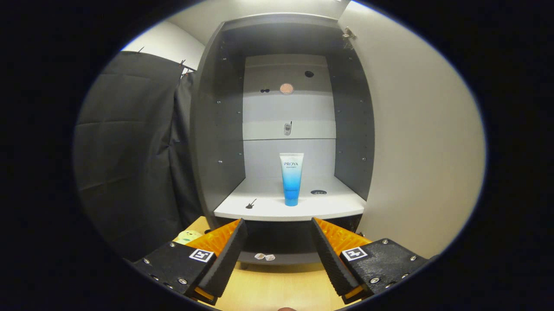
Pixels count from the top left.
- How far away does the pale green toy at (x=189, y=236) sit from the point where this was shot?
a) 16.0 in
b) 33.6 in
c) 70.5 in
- a
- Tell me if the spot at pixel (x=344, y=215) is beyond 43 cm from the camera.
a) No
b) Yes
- a
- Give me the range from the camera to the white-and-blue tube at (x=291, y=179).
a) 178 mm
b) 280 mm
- b
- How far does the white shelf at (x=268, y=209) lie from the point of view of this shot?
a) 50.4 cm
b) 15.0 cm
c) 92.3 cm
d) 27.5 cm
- d
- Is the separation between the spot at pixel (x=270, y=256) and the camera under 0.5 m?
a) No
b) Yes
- b
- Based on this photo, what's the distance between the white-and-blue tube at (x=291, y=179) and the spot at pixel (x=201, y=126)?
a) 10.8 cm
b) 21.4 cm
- b
